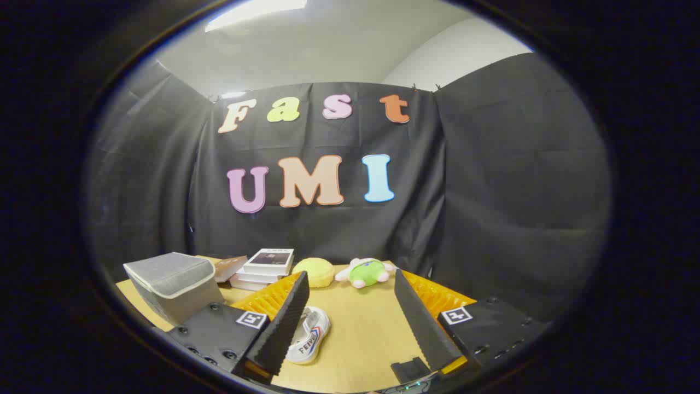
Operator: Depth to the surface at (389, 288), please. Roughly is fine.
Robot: 23 in or so.
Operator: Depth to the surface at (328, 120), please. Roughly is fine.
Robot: 43 in or so.
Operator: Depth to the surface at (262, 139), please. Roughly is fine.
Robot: 41 in or so.
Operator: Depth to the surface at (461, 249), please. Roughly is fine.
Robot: 35 in or so.
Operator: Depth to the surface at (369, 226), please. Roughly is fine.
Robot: 42 in or so.
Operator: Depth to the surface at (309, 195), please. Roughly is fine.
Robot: 42 in or so.
